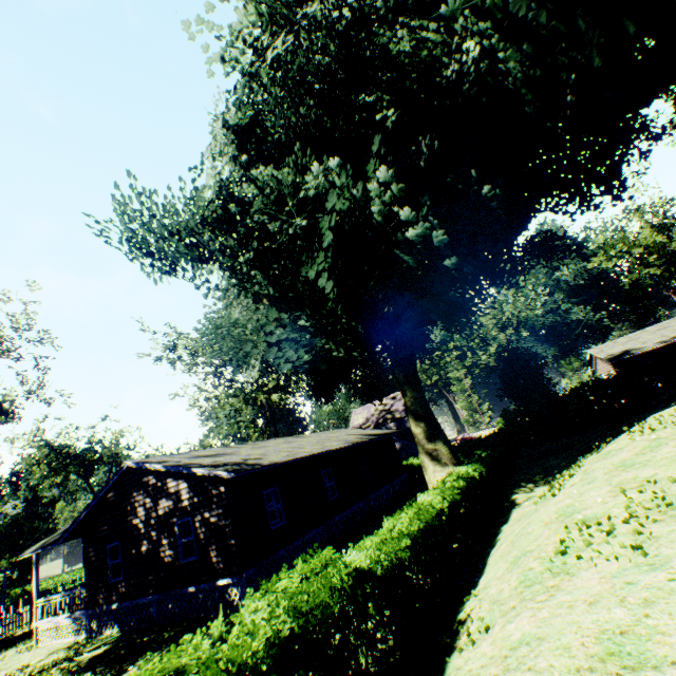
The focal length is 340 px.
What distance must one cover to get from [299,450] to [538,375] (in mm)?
21834

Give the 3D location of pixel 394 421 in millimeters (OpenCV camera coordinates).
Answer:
(8375, 12445, 50094)

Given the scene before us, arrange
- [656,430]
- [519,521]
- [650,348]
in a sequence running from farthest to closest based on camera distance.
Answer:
[650,348] → [519,521] → [656,430]

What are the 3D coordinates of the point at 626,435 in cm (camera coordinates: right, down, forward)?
(841, 284, 984)

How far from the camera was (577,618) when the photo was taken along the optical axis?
4.06m

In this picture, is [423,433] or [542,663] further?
[423,433]

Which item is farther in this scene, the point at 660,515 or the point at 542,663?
the point at 660,515

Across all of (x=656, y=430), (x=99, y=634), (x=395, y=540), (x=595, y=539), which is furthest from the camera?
(x=99, y=634)

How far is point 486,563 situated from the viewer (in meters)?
8.41

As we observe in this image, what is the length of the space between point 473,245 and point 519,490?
35.2 ft

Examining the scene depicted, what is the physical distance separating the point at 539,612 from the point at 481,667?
1044 mm

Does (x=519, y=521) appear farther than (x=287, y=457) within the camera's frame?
No

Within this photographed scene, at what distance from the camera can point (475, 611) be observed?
591 cm

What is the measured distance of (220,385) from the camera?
40.5 m

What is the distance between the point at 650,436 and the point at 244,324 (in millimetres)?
17557

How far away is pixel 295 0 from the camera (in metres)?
11.2

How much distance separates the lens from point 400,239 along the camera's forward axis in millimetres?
10133

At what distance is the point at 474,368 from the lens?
5431 centimetres

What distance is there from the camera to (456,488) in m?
11.5

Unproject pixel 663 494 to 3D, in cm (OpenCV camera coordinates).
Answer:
(534, 257, 554)

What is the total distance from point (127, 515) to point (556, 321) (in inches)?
3495

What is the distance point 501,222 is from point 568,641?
549 inches

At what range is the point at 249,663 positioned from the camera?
3.78 meters
